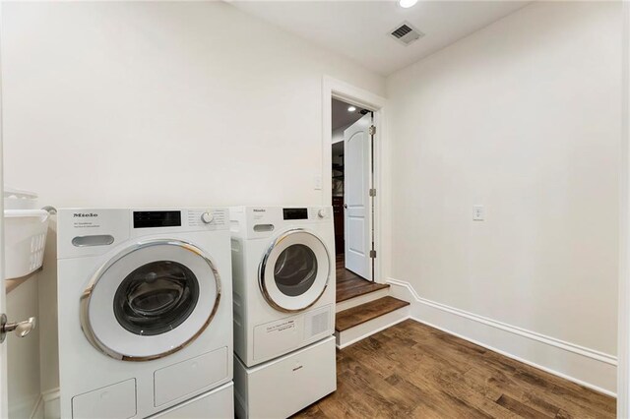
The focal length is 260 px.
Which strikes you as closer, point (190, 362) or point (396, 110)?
point (190, 362)

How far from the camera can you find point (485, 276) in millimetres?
2039

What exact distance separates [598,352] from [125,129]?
3.05 m

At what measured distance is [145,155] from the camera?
151 centimetres

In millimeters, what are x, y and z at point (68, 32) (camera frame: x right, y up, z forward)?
(-1270, 910, 1331)

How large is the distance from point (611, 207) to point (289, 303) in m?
1.94

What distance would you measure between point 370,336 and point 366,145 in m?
1.92

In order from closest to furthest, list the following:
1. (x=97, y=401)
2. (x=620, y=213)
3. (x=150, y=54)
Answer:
(x=620, y=213) → (x=97, y=401) → (x=150, y=54)

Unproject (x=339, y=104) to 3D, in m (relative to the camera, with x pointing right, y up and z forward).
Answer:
(0.35, 1.50, 3.71)

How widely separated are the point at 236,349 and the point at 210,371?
21 centimetres

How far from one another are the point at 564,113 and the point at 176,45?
2.50m

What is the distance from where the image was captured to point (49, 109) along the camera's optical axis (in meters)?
1.28

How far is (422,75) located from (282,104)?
1.42 m

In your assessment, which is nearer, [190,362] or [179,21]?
[190,362]

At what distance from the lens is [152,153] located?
1531 mm

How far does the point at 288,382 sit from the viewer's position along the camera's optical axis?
53.9 inches

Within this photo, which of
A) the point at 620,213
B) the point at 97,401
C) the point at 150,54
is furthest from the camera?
the point at 150,54

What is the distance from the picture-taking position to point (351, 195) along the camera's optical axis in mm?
3205

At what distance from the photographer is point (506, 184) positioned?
1.93 meters

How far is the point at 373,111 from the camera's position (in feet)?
9.09

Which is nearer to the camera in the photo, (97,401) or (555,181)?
(97,401)

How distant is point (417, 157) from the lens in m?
2.49

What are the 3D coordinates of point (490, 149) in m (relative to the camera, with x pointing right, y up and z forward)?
(1.36, 0.47, 2.01)
